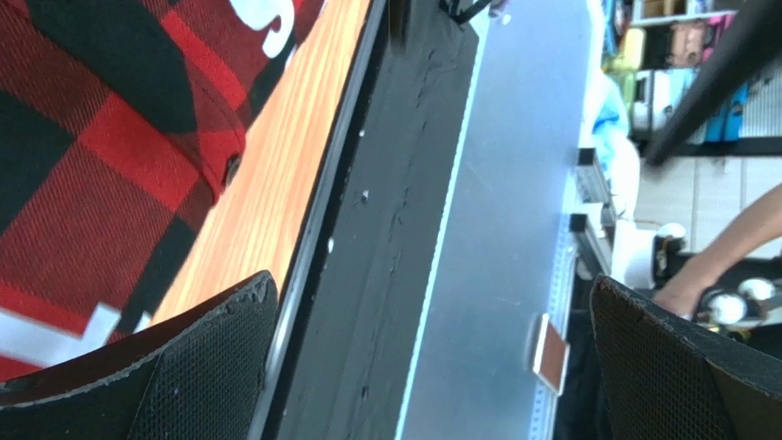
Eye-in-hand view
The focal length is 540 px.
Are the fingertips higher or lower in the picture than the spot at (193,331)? In the picture, the fingertips appear higher than the spot at (193,331).
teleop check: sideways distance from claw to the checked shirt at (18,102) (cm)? About 10.0cm to the left.
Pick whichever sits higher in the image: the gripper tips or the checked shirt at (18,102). The checked shirt at (18,102) is higher in the image.
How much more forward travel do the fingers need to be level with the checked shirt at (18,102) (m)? Around 0.023m to go.
